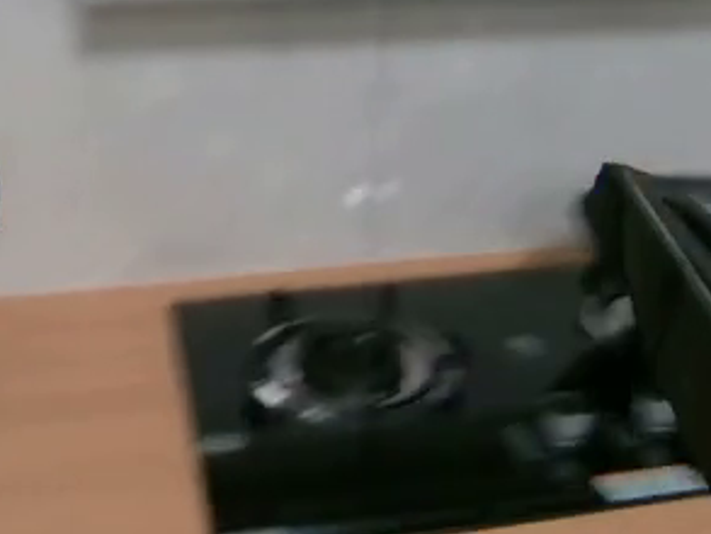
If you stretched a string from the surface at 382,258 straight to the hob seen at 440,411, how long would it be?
34.1 cm
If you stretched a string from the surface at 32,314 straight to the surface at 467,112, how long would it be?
59.6 cm
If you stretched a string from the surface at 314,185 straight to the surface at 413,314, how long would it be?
21.0 cm
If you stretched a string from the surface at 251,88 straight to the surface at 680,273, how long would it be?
86.2 cm
